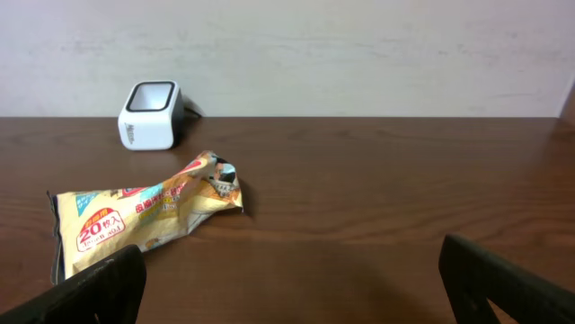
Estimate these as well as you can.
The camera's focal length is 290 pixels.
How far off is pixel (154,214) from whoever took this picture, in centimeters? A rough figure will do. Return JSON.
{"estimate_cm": 29}
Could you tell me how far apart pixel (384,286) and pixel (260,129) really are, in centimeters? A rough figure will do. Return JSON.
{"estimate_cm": 37}
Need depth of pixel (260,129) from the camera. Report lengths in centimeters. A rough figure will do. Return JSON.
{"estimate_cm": 56}
